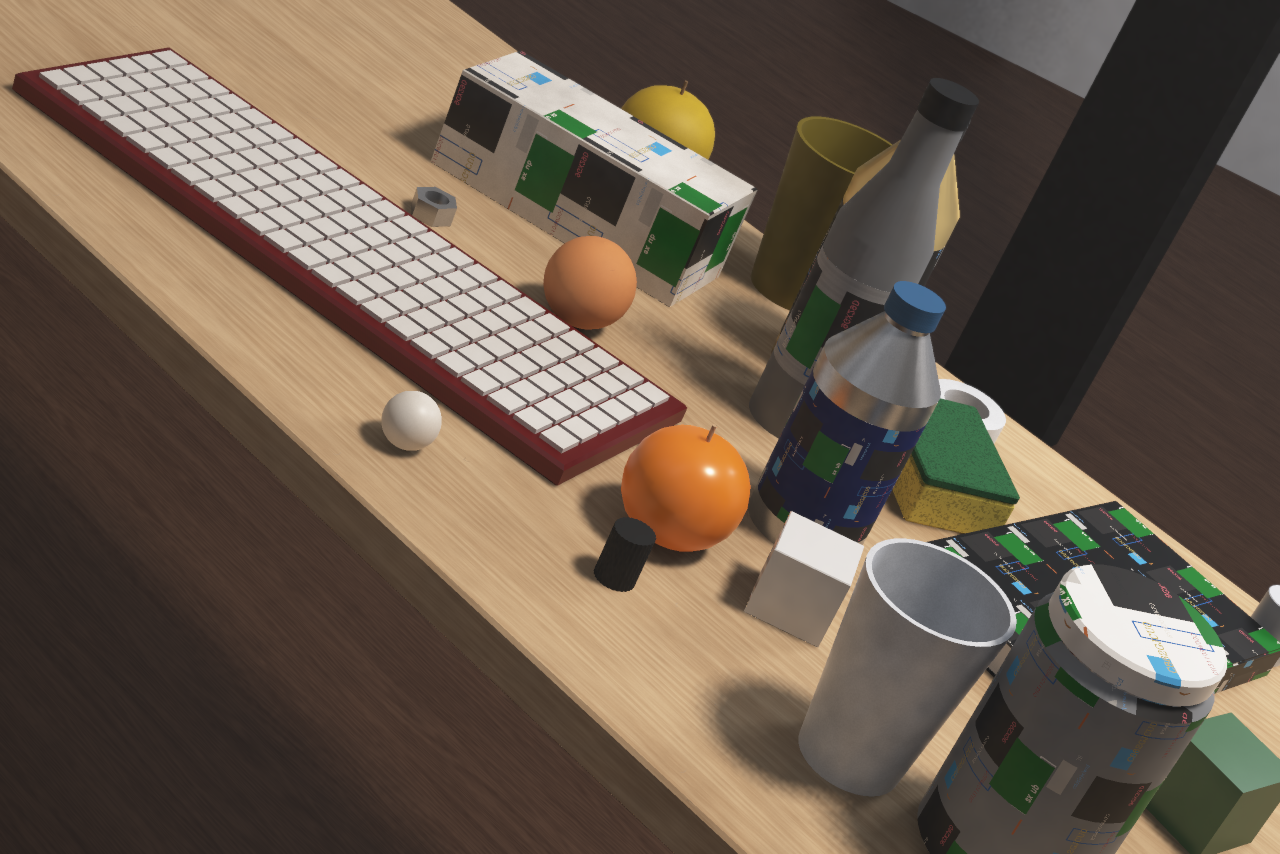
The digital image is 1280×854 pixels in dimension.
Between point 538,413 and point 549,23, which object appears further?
point 549,23

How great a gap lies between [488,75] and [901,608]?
1.722 ft

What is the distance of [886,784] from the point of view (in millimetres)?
995

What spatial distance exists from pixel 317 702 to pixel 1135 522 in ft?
3.097

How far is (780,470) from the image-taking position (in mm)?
1143

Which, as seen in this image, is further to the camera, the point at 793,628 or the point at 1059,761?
the point at 793,628

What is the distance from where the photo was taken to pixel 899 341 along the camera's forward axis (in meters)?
1.099

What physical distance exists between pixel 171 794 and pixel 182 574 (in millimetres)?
306

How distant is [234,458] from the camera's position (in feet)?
7.364

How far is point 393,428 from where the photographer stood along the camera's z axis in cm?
107.9

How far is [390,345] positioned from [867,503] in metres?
0.277

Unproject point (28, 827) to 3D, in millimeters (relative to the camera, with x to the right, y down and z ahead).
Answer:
(-505, 331, 1718)

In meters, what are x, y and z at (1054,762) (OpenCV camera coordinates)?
(0.182, 0.147, 0.913)

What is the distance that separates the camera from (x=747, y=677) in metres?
1.041

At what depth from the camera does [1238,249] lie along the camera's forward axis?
3.970m

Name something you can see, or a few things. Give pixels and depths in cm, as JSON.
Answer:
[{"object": "block", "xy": [1219, 788], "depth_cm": 103.8}]

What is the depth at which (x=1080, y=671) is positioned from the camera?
0.898m

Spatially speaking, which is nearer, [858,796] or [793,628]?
[858,796]
